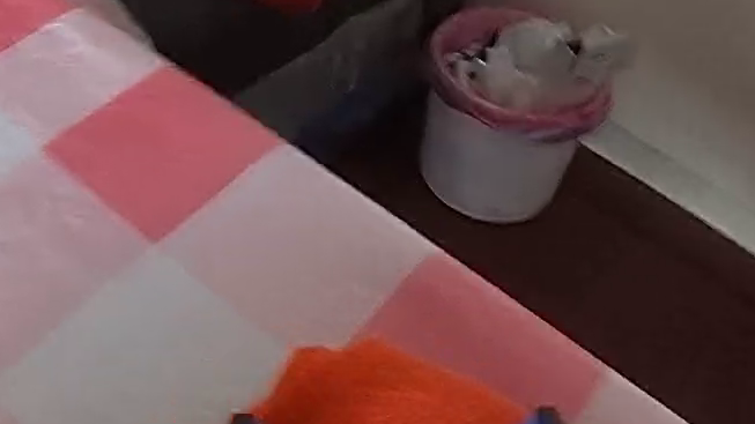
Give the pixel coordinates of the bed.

not in frame

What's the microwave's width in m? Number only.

no microwave visible

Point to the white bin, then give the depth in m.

(501,124), 0.812 meters

